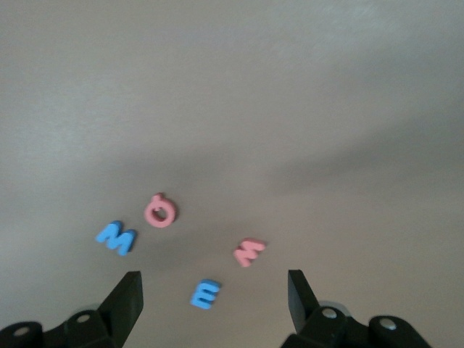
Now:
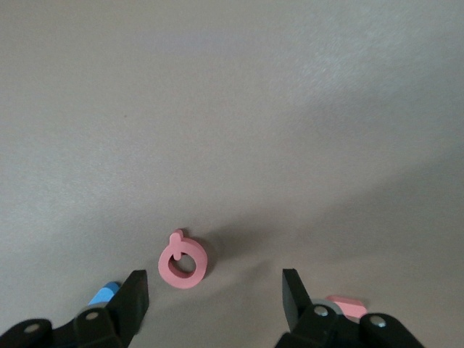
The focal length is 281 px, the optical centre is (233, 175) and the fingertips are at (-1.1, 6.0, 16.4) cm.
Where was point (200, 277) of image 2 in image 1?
[171, 221]
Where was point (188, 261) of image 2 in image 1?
[163, 211]
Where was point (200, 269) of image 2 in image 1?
[171, 217]
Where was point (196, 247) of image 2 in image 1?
[170, 205]
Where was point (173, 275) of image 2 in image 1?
[152, 219]
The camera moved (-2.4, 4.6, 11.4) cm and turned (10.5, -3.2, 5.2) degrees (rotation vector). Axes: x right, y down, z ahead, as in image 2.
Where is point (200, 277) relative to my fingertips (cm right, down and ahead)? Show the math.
In image 1: (171, 221)
Lens distortion: small
Without the rotation = (171, 221) rotated by (-10.5, 3.2, -5.2) degrees = (192, 280)
Parallax in x = 192 - 200 = -8 px, too small to triangulate
Depth: about 18.5 cm
Right of the camera = (x - centre x) * depth / focal length = (200 - 233) * 18.5 / 281 = -2.2 cm
Down from the camera = (y - centre y) * depth / focal length = (277 - 175) * 18.5 / 281 = 6.7 cm
From the fingertips = (right, down, depth) - fingertips = (-2.2, 6.7, 18.5) - (-1.1, 6.0, 16.4) = (-1.1, 0.7, 2.1) cm
Between the fingers? no
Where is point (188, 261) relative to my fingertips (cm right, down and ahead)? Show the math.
In image 1: (163, 211)
Lens distortion: small
Without the rotation = (163, 211) rotated by (-10.5, 3.2, -5.2) degrees = (183, 270)
Parallax in y = 270 - 261 = 9 px, too small to triangulate
Depth: about 19.2 cm
Right of the camera = (x - centre x) * depth / focal length = (188 - 233) * 19.2 / 281 = -3.1 cm
Down from the camera = (y - centre y) * depth / focal length = (261 - 175) * 19.2 / 281 = 5.9 cm
From the fingertips = (right, down, depth) - fingertips = (-3.1, 5.9, 19.2) - (-1.1, 6.0, 16.4) = (-2.0, -0.1, 2.8) cm
Between the fingers? no
